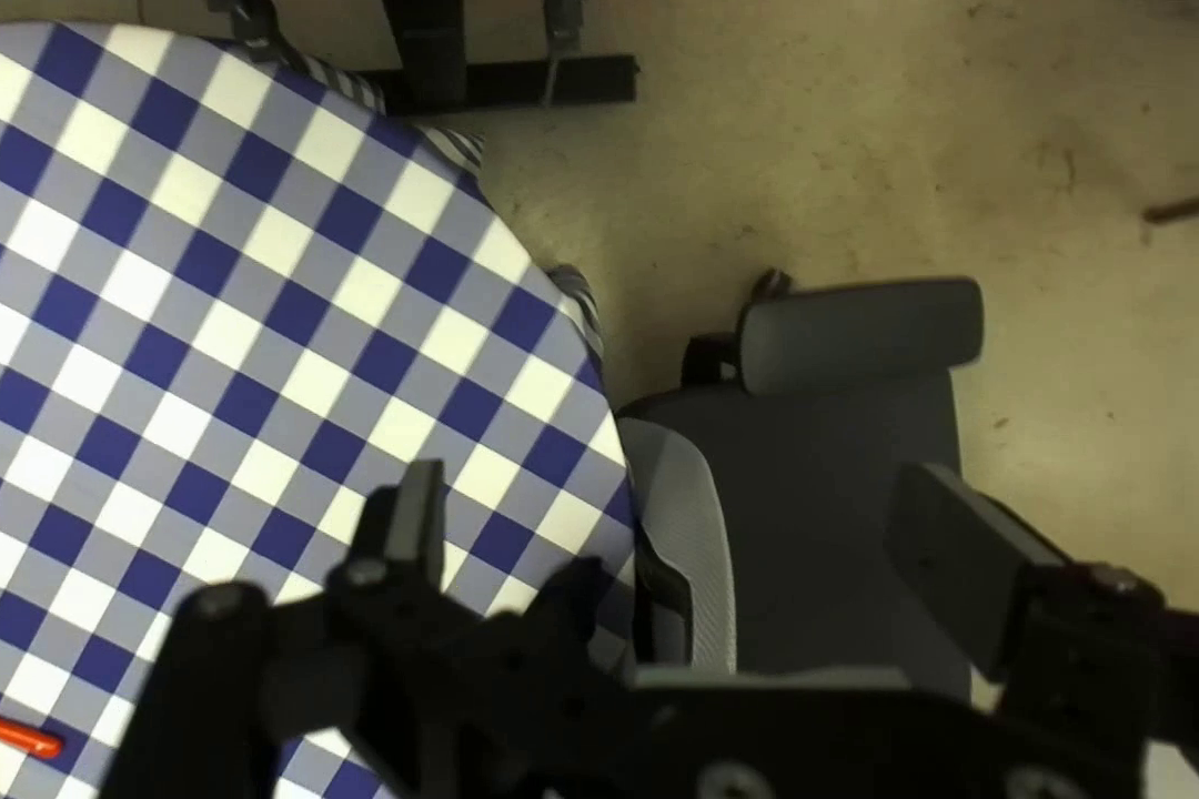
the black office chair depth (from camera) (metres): 0.951
